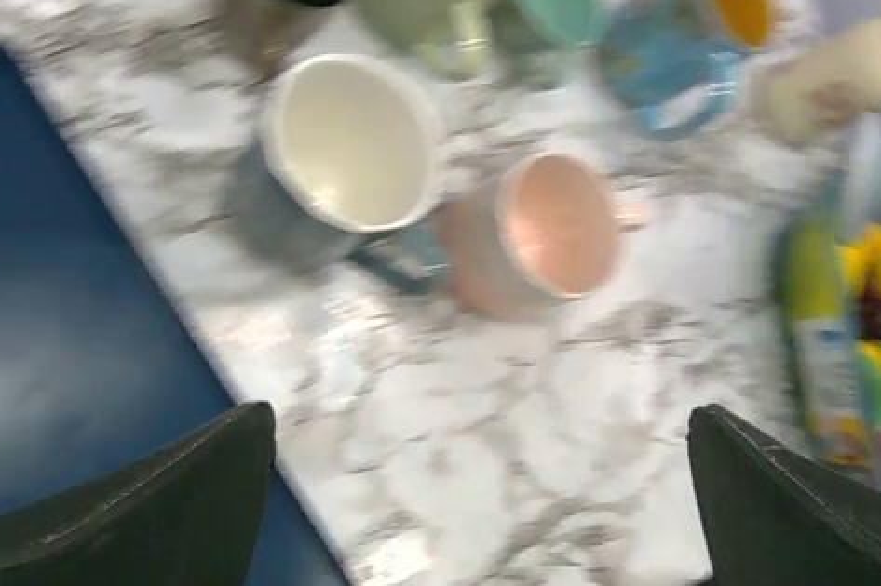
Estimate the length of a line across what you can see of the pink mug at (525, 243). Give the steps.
Real span ~ 11.3 cm
Opposite edges: (451, 284), (613, 196)
Span in the image = sqrt((613 - 451)**2 + (284 - 196)**2) = 184 px
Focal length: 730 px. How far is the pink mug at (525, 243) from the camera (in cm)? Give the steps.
Depth = focal length * real span / span in the image = 730 * 11.3 / 184 = 44.8 cm
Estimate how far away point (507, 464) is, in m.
0.48
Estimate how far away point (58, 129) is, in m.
0.36
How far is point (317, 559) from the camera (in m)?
0.40
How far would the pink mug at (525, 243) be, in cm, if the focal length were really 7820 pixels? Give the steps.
Depth = focal length * real span / span in the image = 7820 * 11.3 / 184 = 480.2 cm
